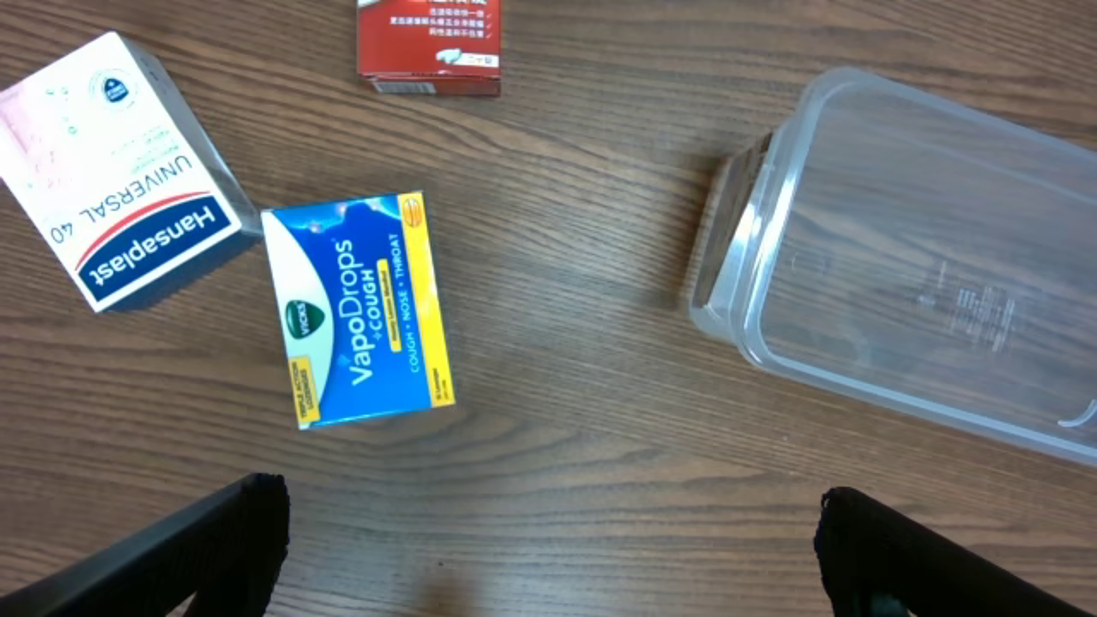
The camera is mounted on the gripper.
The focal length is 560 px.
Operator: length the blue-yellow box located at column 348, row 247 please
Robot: 0.110 m.
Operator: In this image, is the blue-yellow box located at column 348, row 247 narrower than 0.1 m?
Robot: Yes.
